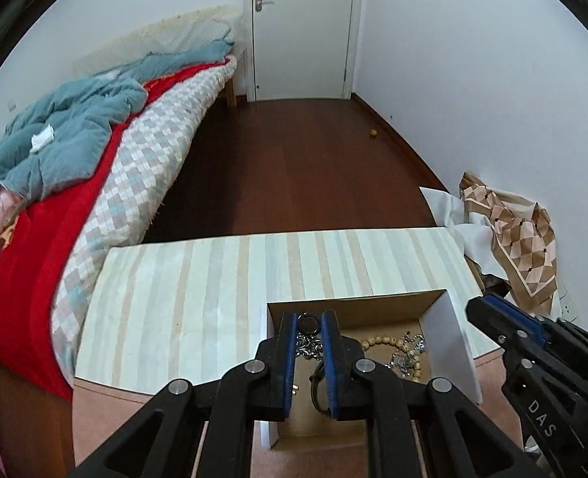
Question: How far does point (248, 308) sit from point (396, 168) in cm?
Answer: 127.0

Question: nearer the camera? point (396, 168) or point (350, 213)
Answer: point (350, 213)

Question: Is it the case that point (426, 209) lies farther from the camera than point (321, 67)?
Answer: No

